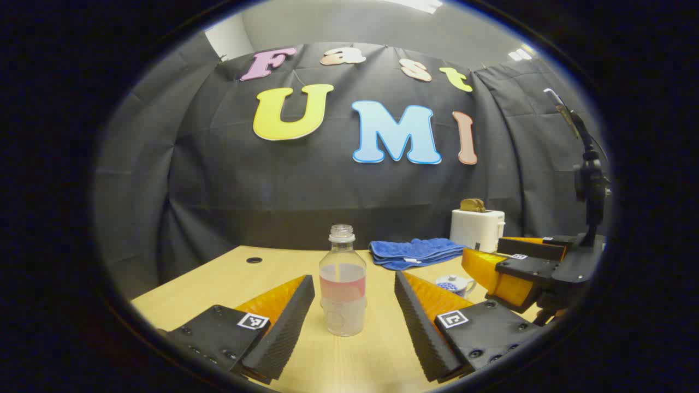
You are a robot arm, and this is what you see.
farther item, the point at 214,115 vs the point at 267,266 ... point at 214,115
distance between the point at 267,266 and the point at 214,115 (mm) ... 825
spatial distance the point at 304,232 to the point at 384,99 (mm) ... 678
the point at 450,132 depth (mm) ... 624
the point at 279,244 depth (from camera) (mm) ... 599
Euclidean distance the point at 317,180 to the point at 279,244 (mm) ... 307
the point at 317,180 depth from viewpoint (mm) ... 594
depth to the point at 304,232 (mm) ... 601
